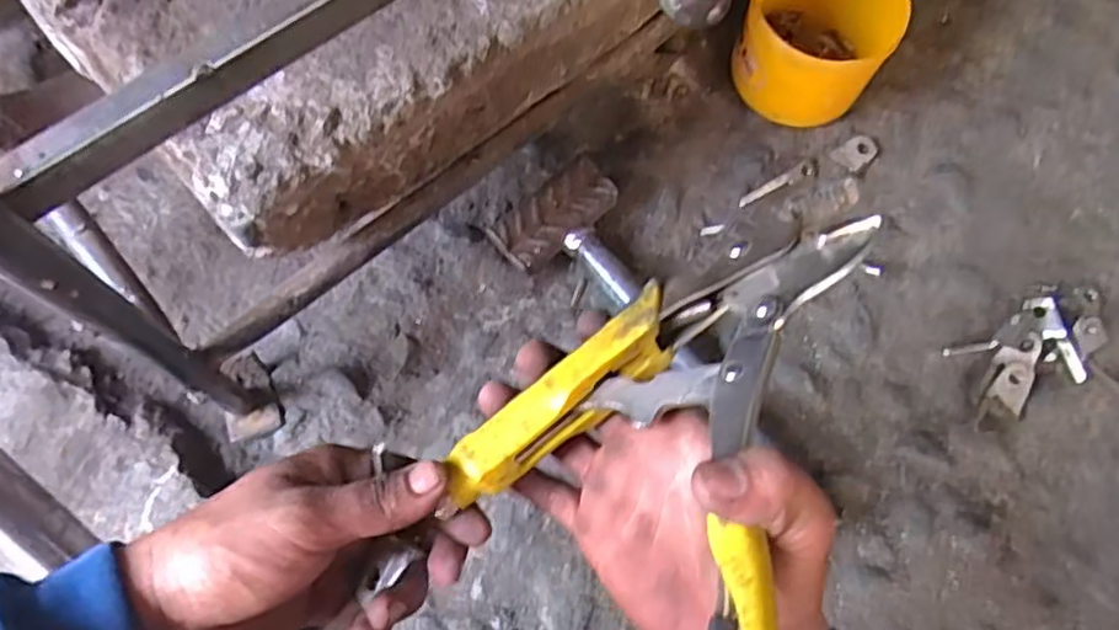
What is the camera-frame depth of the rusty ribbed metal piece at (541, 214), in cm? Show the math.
Edge pixels: (503, 256), (608, 177)
Physical size across the line of sight ~ 10.0 cm
Size in pixels = sqrt((608 - 503)**2 + (256 - 177)**2) = 131 px
Focal length ~ 770 px
Depth = focal length * physical size / size in pixels = 770 * 10.0 / 131 = 58.8 cm
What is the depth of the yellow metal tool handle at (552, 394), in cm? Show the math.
Edge pixels: (441, 507), (658, 323)
Physical size across the line of sight ~ 11.8 cm
Size in pixels = sqrt((658 - 441)**2 + (507 - 323)**2) = 285 px
Depth = focal length * physical size / size in pixels = 770 * 11.8 / 285 = 31.9 cm
